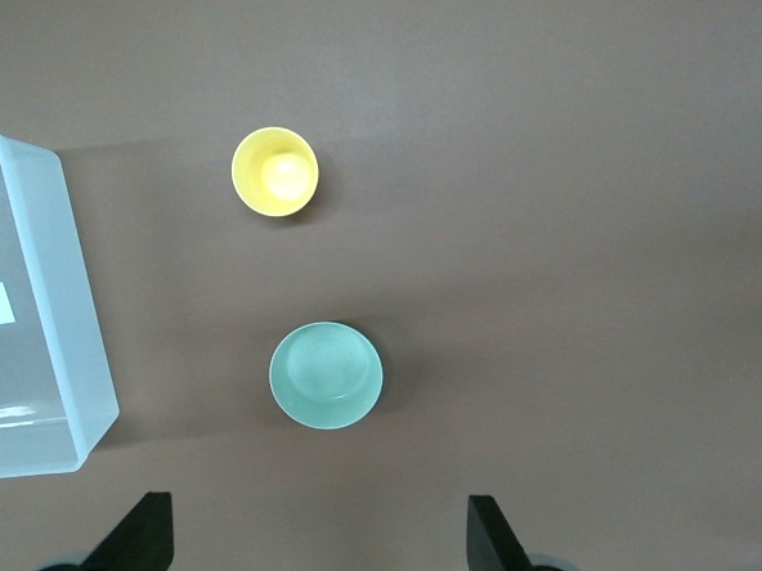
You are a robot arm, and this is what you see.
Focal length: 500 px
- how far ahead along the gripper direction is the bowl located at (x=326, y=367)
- 15.8 in along the approach axis.
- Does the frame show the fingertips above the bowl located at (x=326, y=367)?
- No.
